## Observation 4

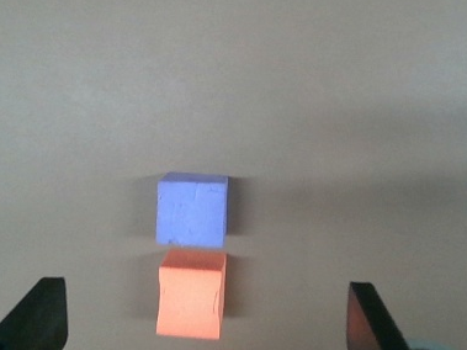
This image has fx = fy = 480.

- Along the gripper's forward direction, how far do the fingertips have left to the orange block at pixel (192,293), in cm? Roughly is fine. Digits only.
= 26
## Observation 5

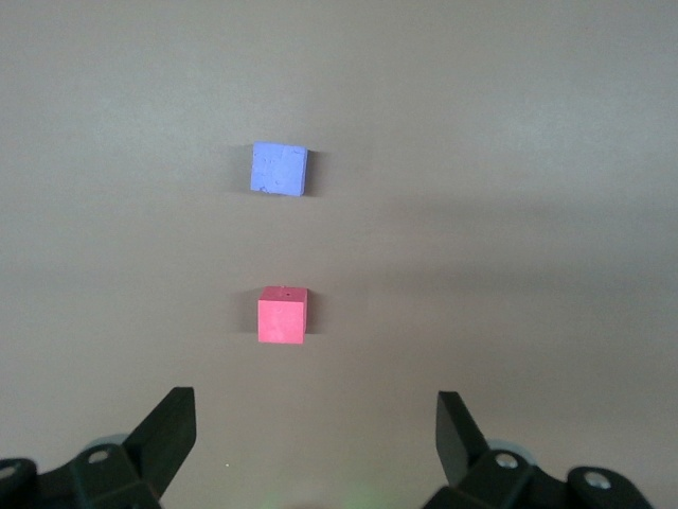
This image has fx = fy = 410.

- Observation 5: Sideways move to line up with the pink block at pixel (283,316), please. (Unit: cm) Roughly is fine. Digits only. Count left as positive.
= +7
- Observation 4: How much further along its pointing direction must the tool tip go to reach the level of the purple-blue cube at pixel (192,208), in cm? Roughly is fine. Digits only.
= 27
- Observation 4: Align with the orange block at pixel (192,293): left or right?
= left
